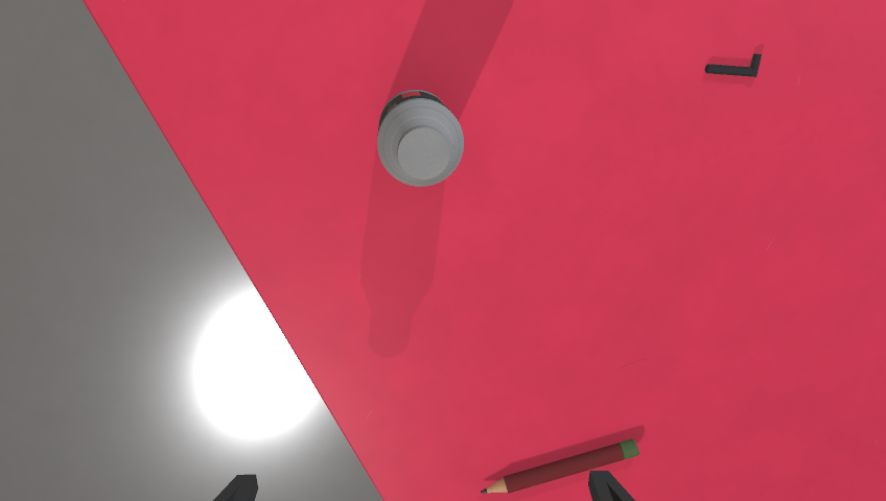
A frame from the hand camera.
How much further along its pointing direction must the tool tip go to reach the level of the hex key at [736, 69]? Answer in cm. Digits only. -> 35.9
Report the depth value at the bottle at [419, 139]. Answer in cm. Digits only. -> 34.7
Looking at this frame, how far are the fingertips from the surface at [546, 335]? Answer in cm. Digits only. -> 39.2
